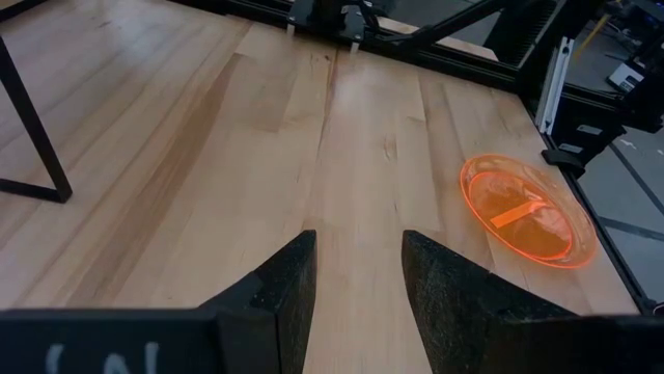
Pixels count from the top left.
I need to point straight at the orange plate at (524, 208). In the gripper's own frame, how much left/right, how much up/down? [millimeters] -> Right: 207 millimeters, then down: 95 millimeters.
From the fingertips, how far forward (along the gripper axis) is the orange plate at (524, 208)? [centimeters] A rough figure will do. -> Roughly 26 centimeters.
